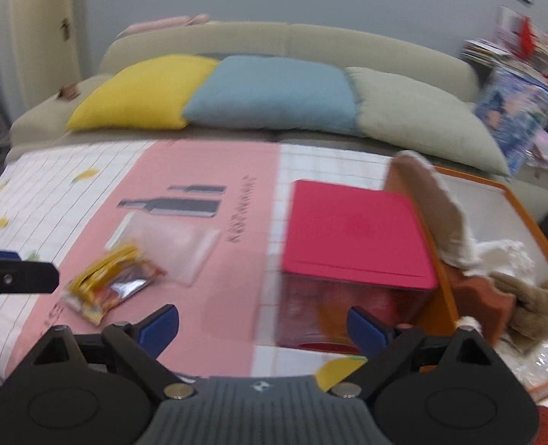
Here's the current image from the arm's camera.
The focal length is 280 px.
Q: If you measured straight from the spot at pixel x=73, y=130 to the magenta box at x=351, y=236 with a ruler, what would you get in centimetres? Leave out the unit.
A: 87.6
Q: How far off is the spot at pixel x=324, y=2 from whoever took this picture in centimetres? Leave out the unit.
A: 107.0
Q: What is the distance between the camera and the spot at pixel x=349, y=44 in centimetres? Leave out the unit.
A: 106.2
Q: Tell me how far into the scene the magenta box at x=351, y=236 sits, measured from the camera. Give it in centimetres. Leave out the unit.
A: 21.4
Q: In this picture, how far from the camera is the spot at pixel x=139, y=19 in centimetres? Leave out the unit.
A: 116.2
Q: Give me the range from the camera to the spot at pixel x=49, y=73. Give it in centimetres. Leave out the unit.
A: 176.7
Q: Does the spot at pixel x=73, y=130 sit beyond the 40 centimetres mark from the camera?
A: yes
